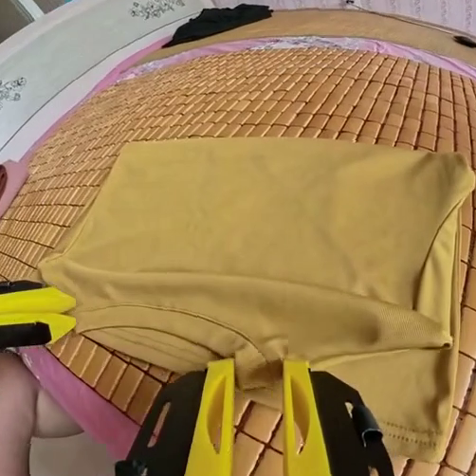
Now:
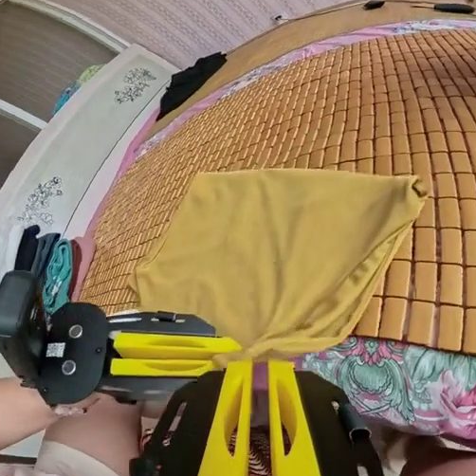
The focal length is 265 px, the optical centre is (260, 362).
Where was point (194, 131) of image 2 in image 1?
[201, 73]
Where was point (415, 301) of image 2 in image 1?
out of view
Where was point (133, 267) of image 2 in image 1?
[52, 238]
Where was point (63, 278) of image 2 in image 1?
out of view
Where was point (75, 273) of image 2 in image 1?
out of view
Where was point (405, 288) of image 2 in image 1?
out of view
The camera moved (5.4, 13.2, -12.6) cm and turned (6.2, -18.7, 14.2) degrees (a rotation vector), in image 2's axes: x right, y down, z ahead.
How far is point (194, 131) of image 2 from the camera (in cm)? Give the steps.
Same point in image 1: (201, 73)
Lens distortion: too large to triangulate
Estimated depth ≈ 59.7 cm
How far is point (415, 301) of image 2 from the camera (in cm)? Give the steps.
Same point in image 1: out of view, so can't triangulate
Estimated depth ≈ 19.6 cm
